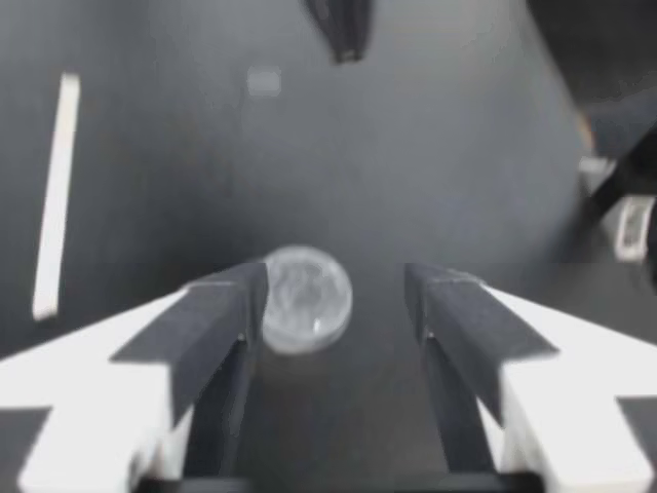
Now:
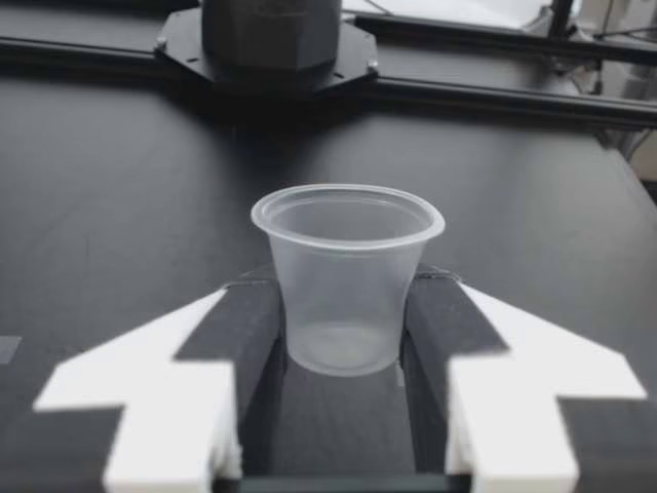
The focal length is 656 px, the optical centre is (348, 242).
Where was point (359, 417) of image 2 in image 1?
[214, 111]
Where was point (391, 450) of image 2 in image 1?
[242, 137]
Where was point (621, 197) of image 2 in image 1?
out of view
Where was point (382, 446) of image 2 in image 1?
[234, 134]
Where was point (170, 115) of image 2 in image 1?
out of view
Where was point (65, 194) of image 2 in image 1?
out of view
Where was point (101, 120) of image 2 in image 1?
out of view
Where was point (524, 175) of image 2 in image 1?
out of view
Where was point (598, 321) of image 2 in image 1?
[431, 43]
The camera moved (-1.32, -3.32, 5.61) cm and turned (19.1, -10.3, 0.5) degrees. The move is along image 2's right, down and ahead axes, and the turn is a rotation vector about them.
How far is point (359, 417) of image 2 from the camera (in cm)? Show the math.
In image 1: (214, 111)
Lens distortion: small
With the camera's turn undone = (214, 111) rotated by (-19.1, 10.3, -0.5) degrees = (335, 334)
Shift in y = 334 − 417 = -83 px
Pixels from centre = 334 − 242 = 92 px
Depth = (focal length × move down − pixels from centre × move ahead) / shift = (656 × (-3.32) − 92 × 5.61) / (-83) = (-2177.92 − 516.12) / (-83) = -2694.04 / (-83) = 32.5 cm
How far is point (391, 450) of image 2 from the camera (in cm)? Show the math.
In image 1: (242, 137)
Lens distortion: small
With the camera's turn undone = (242, 137) rotated by (-19.1, 10.3, -0.5) degrees = (362, 359)
Shift in y = 359 − 450 = -91 px
Pixels from centre = 359 − 242 = 117 px
Depth = (focal length × move down − pixels from centre × move ahead) / shift = (656 × (-3.32) − 117 × 5.61) / (-91) = (-2177.92 − 656.37) / (-91) = -2834.29 / (-91) = 31.1 cm
